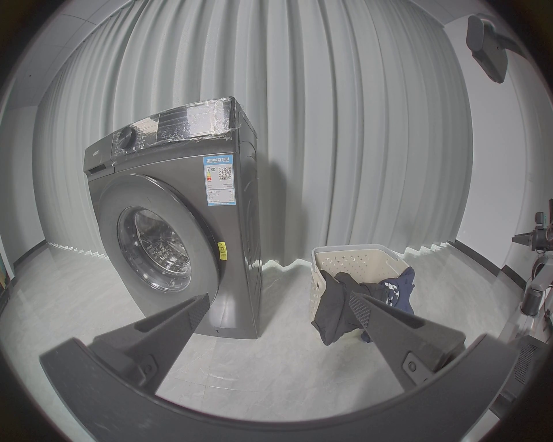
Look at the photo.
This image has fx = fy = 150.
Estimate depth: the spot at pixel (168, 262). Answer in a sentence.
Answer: From the viewpoint of this photo, the spot at pixel (168, 262) is 49.2 cm away.
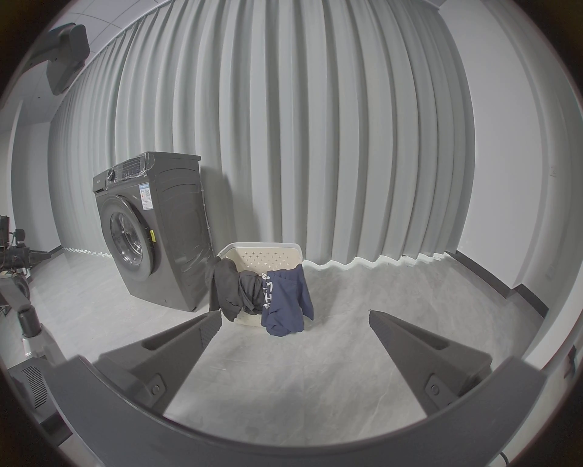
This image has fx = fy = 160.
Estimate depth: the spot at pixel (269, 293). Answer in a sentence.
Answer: From the viewpoint of this photo, the spot at pixel (269, 293) is 55.7 cm away.
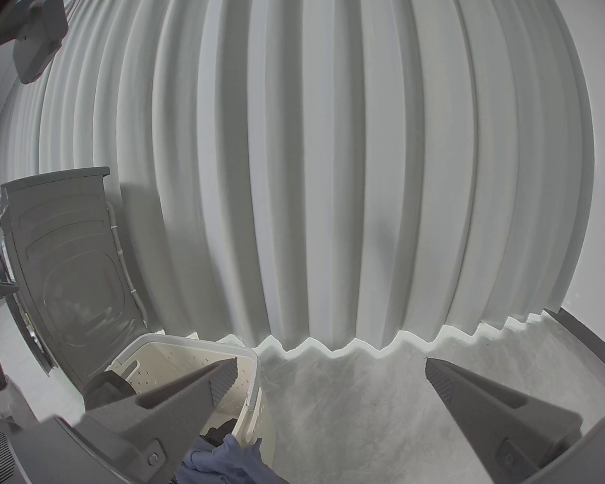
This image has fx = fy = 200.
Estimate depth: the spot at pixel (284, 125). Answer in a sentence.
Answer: From the viewpoint of this photo, the spot at pixel (284, 125) is 58.7 cm away.
